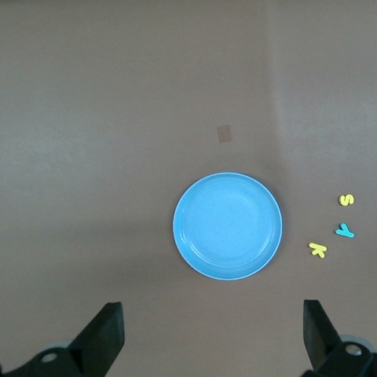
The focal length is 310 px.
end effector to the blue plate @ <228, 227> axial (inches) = 15.8
